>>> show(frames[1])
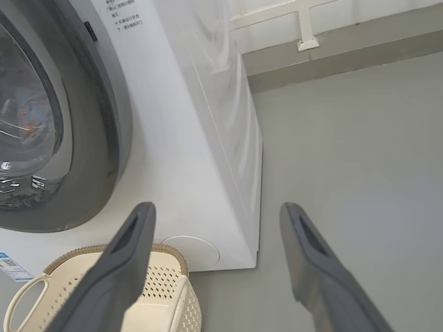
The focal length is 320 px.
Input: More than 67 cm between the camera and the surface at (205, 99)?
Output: nope
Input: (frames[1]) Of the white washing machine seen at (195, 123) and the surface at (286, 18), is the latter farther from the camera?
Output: yep
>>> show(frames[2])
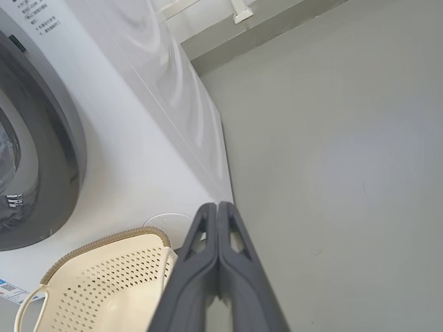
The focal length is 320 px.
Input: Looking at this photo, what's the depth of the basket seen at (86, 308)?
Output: 57.8 cm
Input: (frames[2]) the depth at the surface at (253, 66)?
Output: 97.6 cm
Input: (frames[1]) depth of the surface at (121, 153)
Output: 34.3 cm
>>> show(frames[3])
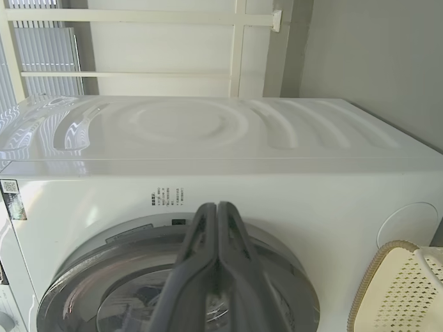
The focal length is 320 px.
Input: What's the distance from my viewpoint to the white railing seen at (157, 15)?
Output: 96.8 cm
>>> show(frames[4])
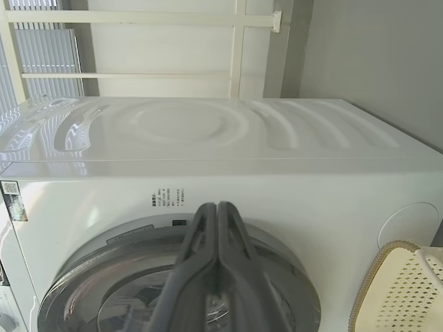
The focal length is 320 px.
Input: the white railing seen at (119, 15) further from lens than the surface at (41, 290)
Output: yep
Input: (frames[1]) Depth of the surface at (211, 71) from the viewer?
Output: 42.9 cm
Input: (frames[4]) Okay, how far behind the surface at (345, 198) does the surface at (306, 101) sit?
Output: 26.5 cm
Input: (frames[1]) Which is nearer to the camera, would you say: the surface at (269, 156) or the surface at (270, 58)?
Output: the surface at (269, 156)
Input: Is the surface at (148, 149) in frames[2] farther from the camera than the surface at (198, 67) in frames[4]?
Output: nope
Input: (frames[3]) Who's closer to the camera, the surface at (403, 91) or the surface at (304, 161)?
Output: the surface at (304, 161)
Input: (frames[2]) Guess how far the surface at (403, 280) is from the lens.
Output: 39.7 cm
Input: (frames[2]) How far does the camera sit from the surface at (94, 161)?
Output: 44.0 cm
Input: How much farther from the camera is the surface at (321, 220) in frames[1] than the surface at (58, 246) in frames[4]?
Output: 14.2 cm
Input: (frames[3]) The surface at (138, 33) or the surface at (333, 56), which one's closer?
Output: the surface at (333, 56)
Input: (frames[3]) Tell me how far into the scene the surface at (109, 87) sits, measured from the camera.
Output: 107.8 cm
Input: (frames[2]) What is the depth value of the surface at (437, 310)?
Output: 35.8 cm
